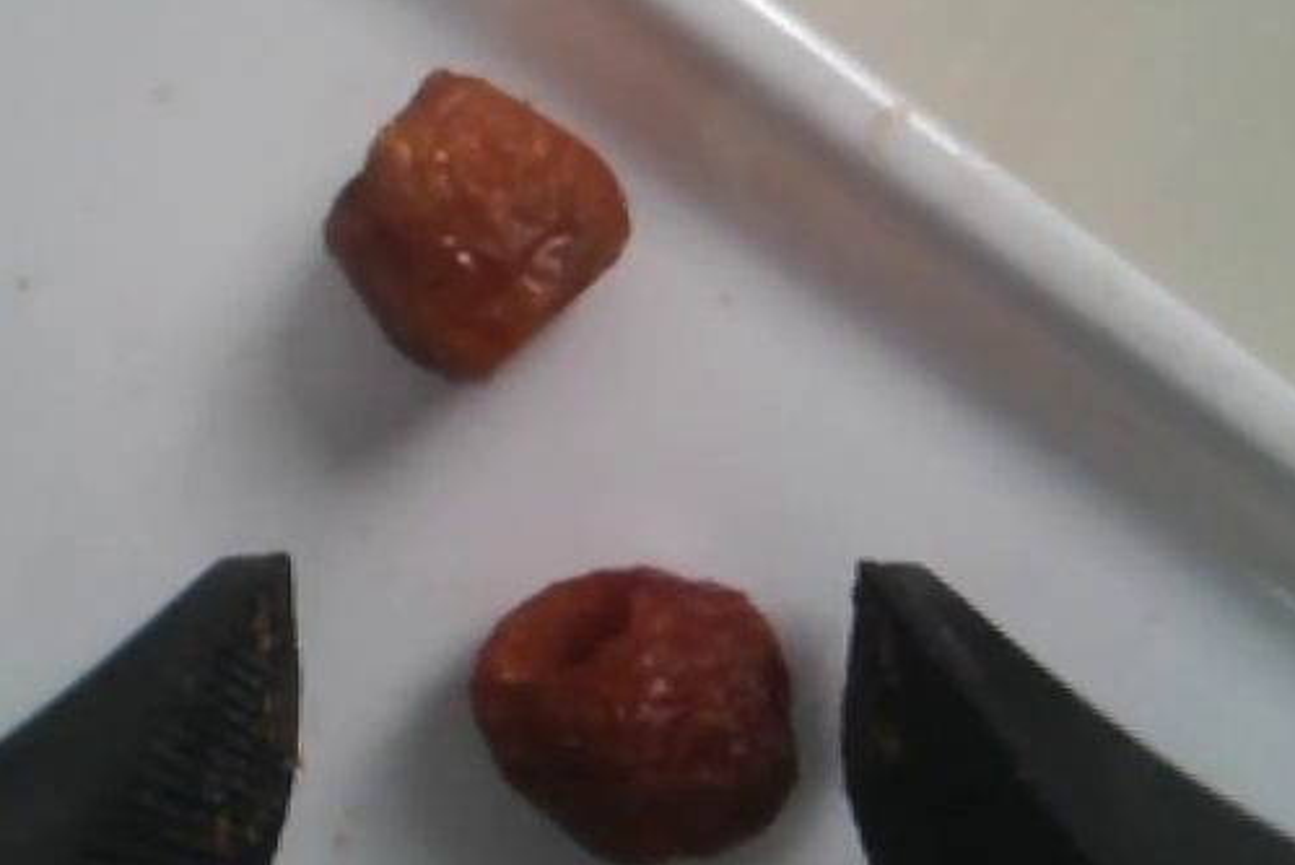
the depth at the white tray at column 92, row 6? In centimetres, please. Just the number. 11.9
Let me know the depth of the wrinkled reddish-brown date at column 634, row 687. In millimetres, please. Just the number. 108
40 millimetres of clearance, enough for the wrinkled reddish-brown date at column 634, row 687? Yes.
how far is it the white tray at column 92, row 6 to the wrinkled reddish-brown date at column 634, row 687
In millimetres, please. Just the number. 79
